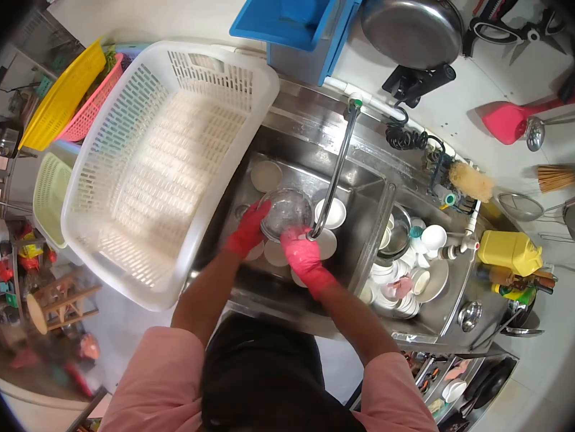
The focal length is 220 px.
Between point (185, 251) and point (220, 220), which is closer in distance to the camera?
point (185, 251)

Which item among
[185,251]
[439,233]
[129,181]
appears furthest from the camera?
[439,233]

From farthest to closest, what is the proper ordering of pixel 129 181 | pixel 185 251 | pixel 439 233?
pixel 439 233 → pixel 129 181 → pixel 185 251

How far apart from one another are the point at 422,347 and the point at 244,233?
75.7 cm

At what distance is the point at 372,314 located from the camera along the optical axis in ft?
1.176

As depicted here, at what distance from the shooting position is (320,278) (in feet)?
1.582

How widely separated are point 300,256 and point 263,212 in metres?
0.152

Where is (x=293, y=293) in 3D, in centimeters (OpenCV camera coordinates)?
(2.2, 28.8, 78.4)

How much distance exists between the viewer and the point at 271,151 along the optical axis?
83.4 centimetres

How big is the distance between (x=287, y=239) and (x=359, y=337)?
0.976ft

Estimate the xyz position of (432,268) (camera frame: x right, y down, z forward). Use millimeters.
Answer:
(662, 235, 827)

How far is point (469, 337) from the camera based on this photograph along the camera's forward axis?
67.7cm

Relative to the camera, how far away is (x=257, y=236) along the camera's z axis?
56.8 centimetres

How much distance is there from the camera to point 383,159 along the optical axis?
0.609m

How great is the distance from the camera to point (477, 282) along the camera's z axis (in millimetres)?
628

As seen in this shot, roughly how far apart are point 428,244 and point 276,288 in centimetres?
63.6

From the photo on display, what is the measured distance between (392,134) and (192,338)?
560 mm

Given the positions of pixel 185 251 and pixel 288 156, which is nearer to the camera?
pixel 185 251

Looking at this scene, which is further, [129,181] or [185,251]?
[129,181]

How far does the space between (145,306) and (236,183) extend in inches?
22.70

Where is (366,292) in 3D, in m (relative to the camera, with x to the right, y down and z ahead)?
(0.318, 0.307, 0.808)

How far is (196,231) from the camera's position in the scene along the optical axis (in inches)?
14.29

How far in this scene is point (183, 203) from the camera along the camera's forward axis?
1.742 feet
